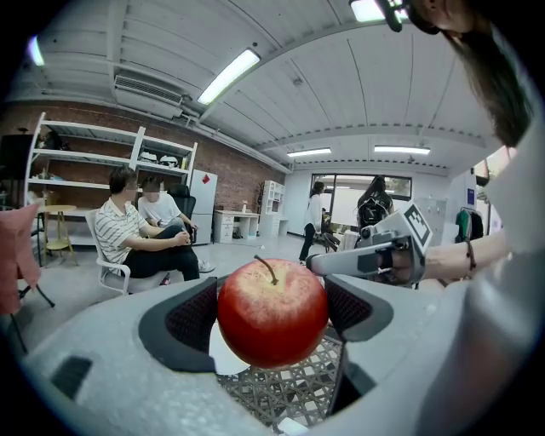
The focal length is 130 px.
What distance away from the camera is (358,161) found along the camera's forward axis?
3688mm

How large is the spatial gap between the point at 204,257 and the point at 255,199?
2.692 meters

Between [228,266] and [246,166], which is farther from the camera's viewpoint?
[246,166]

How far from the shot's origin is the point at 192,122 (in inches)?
82.46

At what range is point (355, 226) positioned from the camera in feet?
6.559

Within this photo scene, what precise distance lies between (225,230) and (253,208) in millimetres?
1612

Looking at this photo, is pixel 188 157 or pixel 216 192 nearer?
pixel 188 157

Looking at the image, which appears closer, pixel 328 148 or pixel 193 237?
pixel 193 237

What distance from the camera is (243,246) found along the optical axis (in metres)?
3.004

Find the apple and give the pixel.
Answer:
[272, 313]

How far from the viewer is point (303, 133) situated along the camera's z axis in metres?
2.797

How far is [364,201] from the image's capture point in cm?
133.0

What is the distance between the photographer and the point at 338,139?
2.759 m

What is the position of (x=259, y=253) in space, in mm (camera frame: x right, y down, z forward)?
(-302, 845, 2772)

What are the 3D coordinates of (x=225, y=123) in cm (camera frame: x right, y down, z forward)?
(-115.8, -224.6, 263.1)

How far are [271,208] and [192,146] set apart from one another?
3119 millimetres

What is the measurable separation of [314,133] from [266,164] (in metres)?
2.228

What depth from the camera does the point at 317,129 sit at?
2.522m
